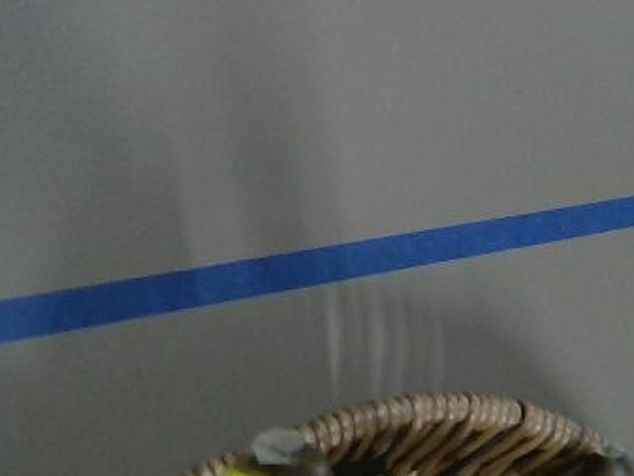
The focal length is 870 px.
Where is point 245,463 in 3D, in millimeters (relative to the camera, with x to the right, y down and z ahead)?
(-12, 39, 151)

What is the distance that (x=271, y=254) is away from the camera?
0.767ft

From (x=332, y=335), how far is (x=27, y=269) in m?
0.09

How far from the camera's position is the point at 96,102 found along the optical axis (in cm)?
21.0

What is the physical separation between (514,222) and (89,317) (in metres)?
0.14

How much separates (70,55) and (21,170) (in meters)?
0.03

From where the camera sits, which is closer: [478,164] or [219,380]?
[219,380]

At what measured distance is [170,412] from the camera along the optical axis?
219 mm

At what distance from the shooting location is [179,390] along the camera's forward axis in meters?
0.22

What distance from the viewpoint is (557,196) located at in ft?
0.93

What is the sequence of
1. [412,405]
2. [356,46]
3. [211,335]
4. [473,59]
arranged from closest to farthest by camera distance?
[412,405] → [211,335] → [356,46] → [473,59]

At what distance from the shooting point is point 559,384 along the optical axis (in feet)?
0.93

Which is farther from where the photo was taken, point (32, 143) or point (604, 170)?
point (604, 170)

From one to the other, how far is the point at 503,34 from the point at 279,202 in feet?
0.31

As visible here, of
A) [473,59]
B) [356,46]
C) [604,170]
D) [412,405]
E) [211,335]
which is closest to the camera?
[412,405]

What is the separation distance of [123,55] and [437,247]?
0.11 m

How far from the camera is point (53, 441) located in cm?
20.4

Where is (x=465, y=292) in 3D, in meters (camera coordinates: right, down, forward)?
(0.044, 0.016, 0.265)

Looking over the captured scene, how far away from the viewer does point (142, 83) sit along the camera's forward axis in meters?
0.22

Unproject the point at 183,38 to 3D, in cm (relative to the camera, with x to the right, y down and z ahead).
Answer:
(-3.5, -5.2, 22.2)

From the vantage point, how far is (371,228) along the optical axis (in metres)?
0.25

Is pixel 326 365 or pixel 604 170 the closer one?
pixel 326 365

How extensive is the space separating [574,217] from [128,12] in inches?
6.17
